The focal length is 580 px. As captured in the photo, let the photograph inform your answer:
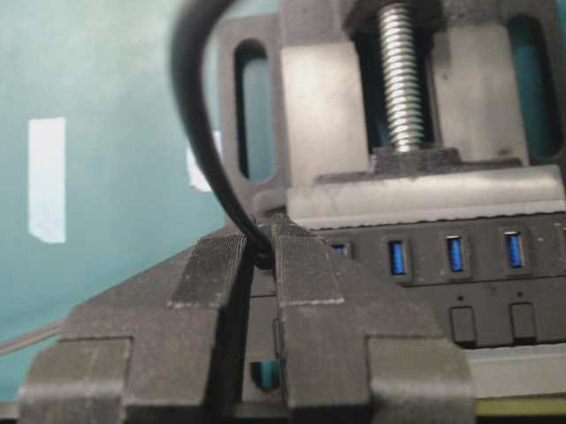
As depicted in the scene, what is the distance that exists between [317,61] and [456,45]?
60mm

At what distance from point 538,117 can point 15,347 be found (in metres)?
0.260

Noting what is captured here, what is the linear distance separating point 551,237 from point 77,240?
19.9 centimetres

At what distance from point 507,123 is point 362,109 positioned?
60mm

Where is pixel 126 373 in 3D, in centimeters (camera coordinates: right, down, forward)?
(-2.1, 2.1, 7.8)

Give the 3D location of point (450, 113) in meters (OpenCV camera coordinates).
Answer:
(0.071, -0.044, 0.241)

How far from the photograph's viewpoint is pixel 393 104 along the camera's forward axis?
9.09 inches

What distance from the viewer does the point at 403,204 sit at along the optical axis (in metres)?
0.211

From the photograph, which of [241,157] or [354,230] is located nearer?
[354,230]

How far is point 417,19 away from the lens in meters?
0.245

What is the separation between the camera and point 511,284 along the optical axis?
0.202m

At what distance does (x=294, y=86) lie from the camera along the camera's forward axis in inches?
9.66

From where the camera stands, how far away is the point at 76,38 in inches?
11.07

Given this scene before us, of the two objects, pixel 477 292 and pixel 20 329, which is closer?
pixel 477 292

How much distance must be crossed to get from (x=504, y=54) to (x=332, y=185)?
100 mm

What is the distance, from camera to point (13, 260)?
0.872 ft

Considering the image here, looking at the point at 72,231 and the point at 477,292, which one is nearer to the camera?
the point at 477,292

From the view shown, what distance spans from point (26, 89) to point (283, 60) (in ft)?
0.421

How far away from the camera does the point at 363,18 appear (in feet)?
0.798

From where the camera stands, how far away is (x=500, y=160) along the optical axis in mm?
224

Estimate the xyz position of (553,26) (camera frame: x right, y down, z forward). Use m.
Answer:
(0.127, -0.089, 0.267)
